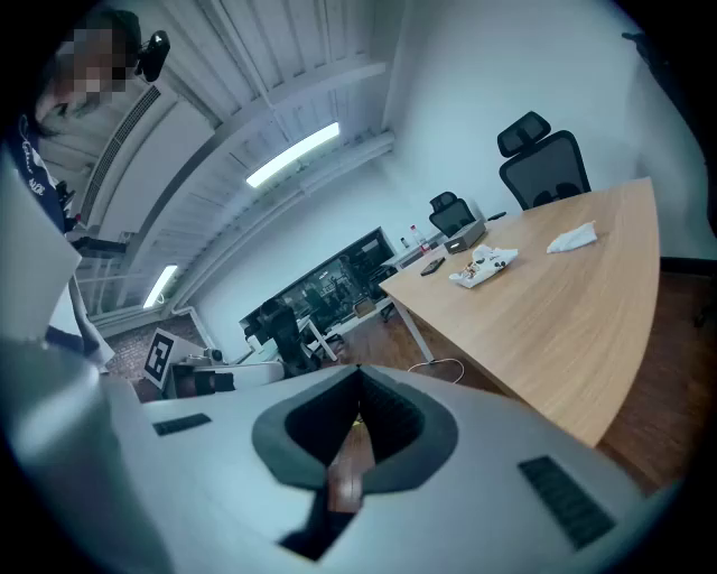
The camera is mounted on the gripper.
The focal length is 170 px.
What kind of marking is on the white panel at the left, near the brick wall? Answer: A black-and-white square marker
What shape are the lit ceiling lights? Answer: They are long, narrow and straight, like bars.
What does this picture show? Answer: A tilted fisheye view of an office with a wooden table, black chairs and ceiling lights, seen from above a grey gripper, with a person partly visible at the upper left.
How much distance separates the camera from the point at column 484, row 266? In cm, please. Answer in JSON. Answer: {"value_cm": 36}
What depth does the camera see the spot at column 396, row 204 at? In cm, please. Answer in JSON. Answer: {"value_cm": 297}
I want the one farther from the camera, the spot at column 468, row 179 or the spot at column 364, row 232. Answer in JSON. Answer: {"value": "spot at column 364, row 232"}
